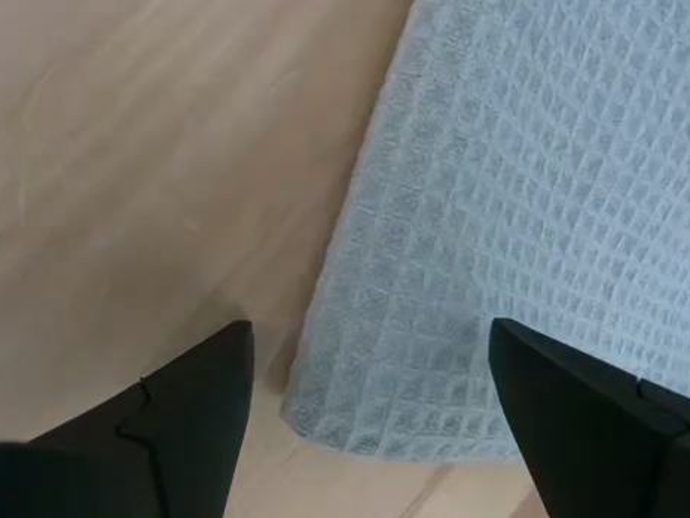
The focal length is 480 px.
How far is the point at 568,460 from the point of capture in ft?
0.259

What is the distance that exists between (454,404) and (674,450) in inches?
2.75

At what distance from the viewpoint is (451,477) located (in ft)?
0.497

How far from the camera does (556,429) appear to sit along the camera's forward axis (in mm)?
82

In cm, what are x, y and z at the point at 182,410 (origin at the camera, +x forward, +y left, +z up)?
(6.6, 2.3, -2.1)

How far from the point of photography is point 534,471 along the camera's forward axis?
0.294 ft

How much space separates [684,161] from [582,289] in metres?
0.056

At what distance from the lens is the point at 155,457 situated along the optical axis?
0.058 metres

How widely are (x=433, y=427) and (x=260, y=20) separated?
0.336 feet

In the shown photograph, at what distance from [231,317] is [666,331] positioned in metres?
0.153

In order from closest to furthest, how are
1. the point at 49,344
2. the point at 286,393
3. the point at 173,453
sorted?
the point at 173,453, the point at 49,344, the point at 286,393

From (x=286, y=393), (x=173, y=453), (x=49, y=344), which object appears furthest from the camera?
(x=286, y=393)

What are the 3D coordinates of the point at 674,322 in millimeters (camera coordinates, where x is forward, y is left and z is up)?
(171, -116, -22)

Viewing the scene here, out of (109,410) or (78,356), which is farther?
(78,356)

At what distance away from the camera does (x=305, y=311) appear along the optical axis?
112mm

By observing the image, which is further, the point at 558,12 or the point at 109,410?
the point at 558,12

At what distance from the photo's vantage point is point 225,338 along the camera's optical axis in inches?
3.65

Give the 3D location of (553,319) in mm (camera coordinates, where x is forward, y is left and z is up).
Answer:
(140, -60, -17)

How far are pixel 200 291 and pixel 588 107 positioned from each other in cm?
11.3

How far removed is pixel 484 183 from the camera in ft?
0.387

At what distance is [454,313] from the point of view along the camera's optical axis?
120 mm

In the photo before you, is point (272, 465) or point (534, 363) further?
point (272, 465)

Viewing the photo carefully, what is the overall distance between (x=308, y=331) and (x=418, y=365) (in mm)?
29
